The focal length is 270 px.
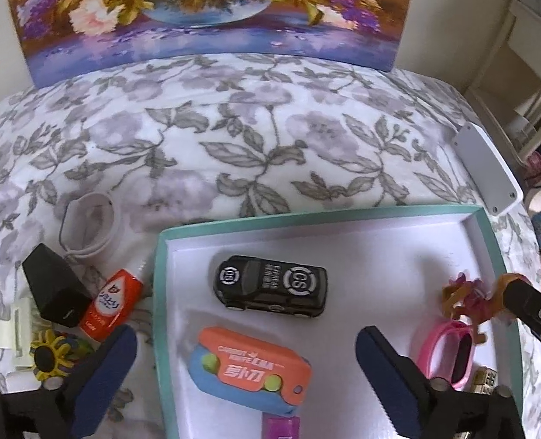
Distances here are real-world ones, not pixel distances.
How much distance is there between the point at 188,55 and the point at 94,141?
7.56 inches

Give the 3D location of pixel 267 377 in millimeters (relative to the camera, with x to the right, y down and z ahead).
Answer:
(0, 89, 132)

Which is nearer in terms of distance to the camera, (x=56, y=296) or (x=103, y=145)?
(x=56, y=296)

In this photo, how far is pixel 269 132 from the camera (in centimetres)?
25.0

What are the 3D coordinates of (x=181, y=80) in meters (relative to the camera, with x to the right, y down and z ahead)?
(-0.102, -0.172, 0.284)

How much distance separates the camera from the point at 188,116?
0.24 metres

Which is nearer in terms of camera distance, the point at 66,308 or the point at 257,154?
the point at 66,308

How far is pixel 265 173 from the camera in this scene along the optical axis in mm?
224

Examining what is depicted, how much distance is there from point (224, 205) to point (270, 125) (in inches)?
4.03

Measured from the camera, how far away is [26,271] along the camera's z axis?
0.13 meters

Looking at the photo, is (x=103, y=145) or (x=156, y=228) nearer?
(x=156, y=228)

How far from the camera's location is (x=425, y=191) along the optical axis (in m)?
0.24

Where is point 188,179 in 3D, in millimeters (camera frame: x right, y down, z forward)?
(-66, -34, 209)

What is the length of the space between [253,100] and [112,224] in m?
0.19

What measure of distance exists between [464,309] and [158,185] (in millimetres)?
272

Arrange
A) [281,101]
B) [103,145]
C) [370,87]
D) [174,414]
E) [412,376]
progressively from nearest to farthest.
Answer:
1. [412,376]
2. [174,414]
3. [103,145]
4. [281,101]
5. [370,87]

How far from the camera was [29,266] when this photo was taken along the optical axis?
0.421 ft

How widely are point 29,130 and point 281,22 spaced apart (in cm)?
37.2

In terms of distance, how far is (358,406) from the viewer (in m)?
0.14

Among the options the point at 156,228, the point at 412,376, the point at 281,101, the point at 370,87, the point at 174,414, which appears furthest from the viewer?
the point at 370,87

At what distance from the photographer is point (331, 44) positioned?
0.32 metres

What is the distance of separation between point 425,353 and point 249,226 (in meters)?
0.16

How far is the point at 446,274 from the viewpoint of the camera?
0.652 ft
